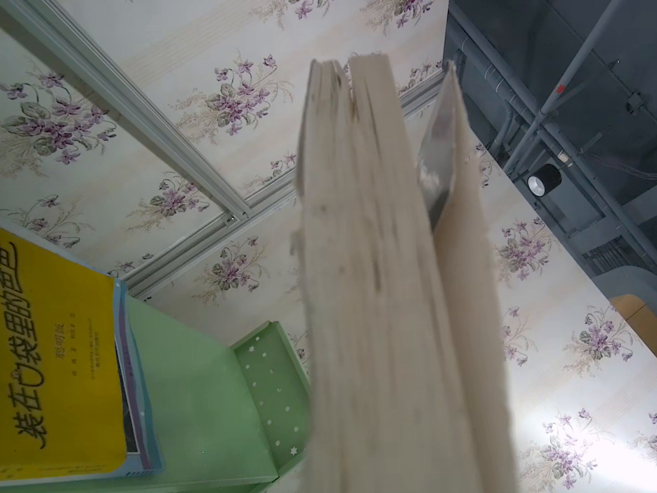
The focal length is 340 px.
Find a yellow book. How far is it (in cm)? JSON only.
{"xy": [15, 404], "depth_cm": 17.8}
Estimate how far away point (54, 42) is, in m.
0.307
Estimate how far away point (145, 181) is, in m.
0.557
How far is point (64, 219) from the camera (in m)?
0.520
